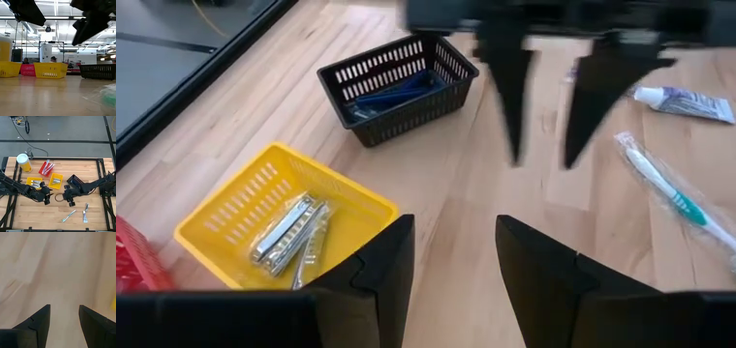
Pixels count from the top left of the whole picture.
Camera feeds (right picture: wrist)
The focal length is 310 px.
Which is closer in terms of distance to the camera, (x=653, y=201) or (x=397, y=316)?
(x=397, y=316)

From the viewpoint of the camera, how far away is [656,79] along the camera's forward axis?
38.5cm

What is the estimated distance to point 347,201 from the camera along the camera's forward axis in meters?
0.286

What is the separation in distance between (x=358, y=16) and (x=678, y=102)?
18.70 inches

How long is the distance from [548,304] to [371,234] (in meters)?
0.237

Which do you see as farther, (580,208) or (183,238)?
(580,208)

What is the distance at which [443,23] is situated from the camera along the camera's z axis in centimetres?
14.9

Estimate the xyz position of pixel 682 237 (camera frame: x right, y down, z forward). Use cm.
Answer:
(22.0, 5.3, 26.9)

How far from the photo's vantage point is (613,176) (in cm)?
31.0

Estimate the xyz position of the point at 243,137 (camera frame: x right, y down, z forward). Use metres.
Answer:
(-0.229, -0.049, 0.385)

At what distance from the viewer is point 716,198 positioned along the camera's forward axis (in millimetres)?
289

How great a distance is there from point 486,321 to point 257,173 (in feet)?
0.787

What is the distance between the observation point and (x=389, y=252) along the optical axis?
7.7cm

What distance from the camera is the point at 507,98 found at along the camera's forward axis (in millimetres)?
178

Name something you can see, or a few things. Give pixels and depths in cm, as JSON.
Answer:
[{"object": "black bin", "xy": [397, 87], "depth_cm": 40.6}]

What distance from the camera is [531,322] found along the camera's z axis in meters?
0.079

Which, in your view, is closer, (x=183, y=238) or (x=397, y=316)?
(x=397, y=316)
